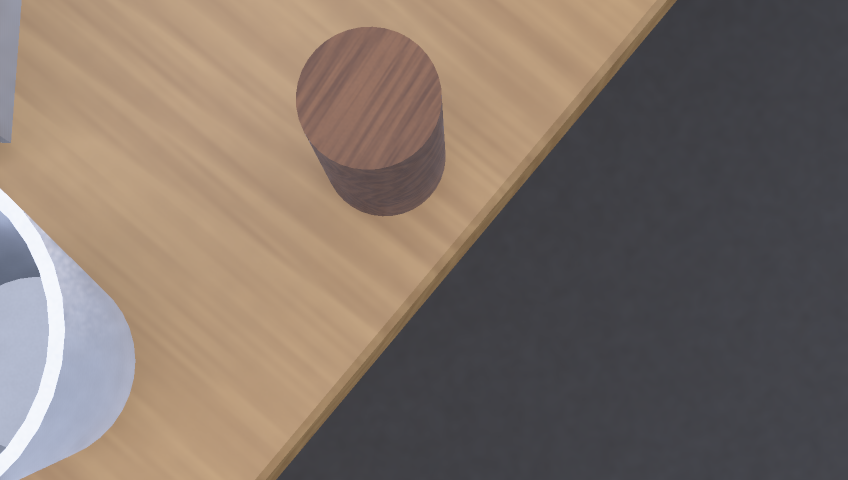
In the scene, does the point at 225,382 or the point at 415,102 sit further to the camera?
the point at 225,382

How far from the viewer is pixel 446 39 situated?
388 millimetres

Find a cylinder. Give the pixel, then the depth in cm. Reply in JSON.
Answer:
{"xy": [374, 119], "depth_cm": 31.7}

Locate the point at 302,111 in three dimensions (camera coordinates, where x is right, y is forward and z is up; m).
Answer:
(-0.027, 0.317, 0.028)

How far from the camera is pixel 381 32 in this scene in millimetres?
319

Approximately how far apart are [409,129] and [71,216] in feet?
0.378

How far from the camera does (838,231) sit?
3.873ft

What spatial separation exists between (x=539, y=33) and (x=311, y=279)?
0.295ft

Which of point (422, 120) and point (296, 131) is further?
point (296, 131)

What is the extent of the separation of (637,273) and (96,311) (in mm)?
896

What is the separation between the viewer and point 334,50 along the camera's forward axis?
0.319 meters

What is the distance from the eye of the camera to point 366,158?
0.315 meters

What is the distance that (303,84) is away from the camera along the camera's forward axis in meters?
0.318

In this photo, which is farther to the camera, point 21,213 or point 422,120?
point 422,120

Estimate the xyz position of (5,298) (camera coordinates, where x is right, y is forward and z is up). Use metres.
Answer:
(-0.110, 0.378, -0.015)

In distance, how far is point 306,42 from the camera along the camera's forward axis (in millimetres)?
389

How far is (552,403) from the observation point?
45.99 inches

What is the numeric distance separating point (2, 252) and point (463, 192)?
119 mm
